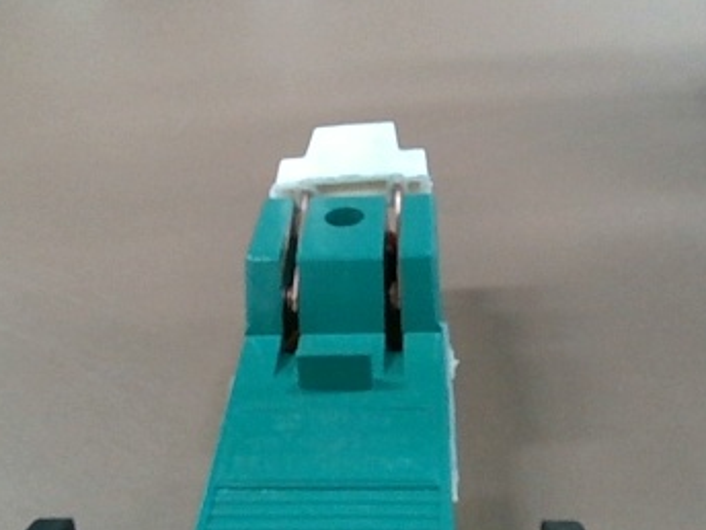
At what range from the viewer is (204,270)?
0.831ft

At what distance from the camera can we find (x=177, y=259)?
261 millimetres

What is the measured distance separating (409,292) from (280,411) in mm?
37

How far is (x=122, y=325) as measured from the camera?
0.231m

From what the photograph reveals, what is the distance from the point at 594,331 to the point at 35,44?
407mm

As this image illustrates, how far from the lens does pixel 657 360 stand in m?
0.203

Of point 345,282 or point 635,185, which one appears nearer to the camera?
point 345,282

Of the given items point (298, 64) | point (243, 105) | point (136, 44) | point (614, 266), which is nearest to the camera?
point (614, 266)

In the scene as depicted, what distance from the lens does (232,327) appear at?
0.227 meters

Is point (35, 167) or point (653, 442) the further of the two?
point (35, 167)

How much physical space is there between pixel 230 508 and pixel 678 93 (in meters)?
0.298

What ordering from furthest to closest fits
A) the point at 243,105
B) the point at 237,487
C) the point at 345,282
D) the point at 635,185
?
the point at 243,105 > the point at 635,185 > the point at 345,282 > the point at 237,487

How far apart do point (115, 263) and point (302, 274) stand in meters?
0.117

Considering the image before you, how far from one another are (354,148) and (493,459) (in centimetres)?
8.6

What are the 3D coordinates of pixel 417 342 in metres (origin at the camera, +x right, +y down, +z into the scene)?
(0.013, 0.016, 0.163)

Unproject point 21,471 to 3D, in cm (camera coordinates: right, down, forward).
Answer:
(-7.8, 4.8, 18.5)

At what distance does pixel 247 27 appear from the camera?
1.581 feet

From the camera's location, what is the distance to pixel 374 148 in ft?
0.686

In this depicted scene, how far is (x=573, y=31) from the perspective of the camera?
1.425ft

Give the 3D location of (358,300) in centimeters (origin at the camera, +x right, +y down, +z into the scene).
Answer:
(0.1, 0.7, 16.5)

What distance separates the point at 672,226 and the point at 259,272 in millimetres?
153

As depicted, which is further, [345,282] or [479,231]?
[479,231]

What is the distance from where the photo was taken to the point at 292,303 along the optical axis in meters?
0.172
